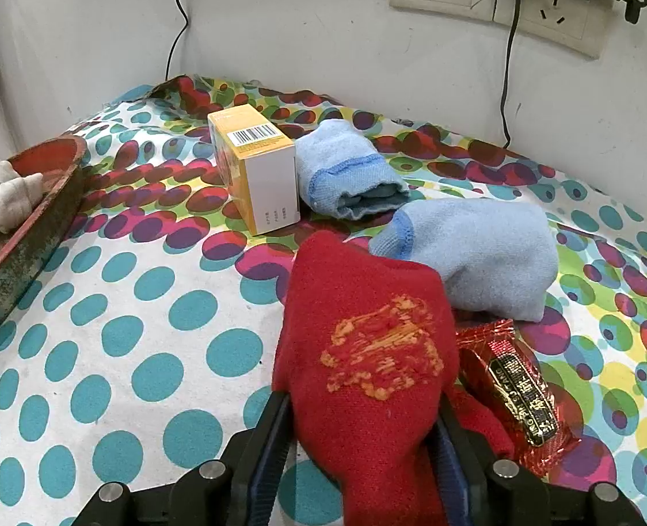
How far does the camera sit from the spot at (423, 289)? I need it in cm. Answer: 9.7 centimeters.
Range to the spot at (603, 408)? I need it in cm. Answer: 10.9 centimeters.
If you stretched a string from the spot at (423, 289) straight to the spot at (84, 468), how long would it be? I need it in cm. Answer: 14.7 centimeters.
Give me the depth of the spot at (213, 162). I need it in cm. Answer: 26.6 centimeters.
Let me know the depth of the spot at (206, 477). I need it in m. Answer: 0.067 meters.
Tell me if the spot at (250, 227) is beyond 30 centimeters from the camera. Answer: Nope.
